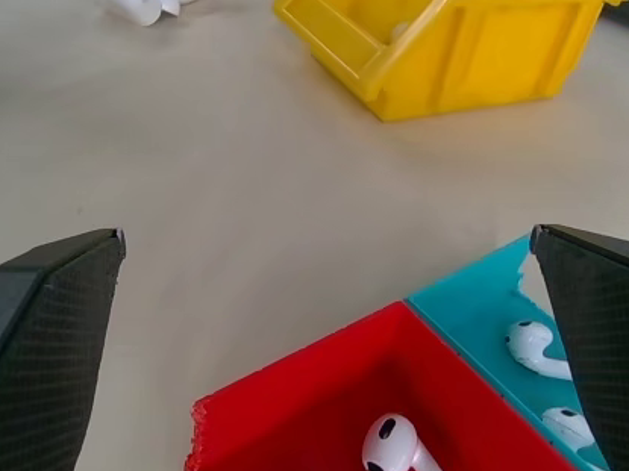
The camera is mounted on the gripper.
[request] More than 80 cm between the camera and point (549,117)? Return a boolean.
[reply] false
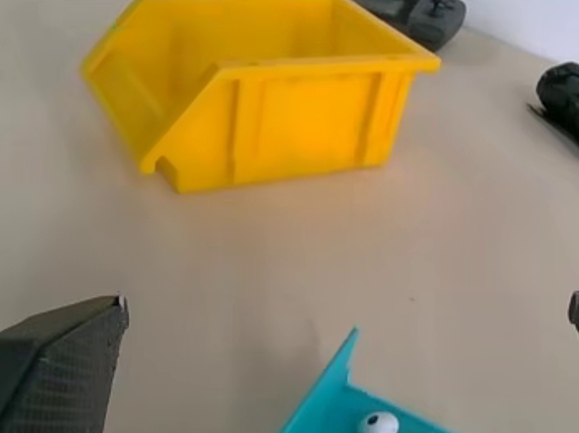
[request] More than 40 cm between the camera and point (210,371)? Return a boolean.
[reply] false
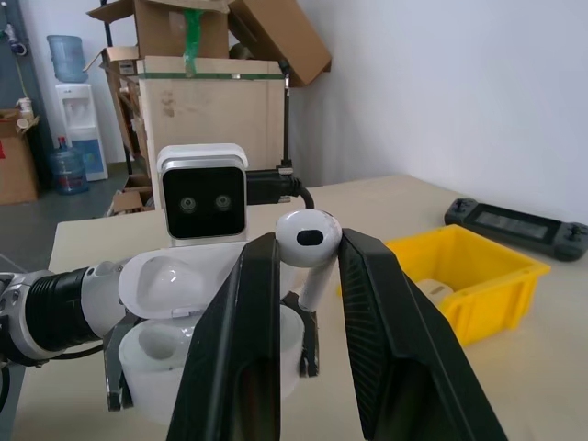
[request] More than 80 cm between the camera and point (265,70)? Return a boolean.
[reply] true
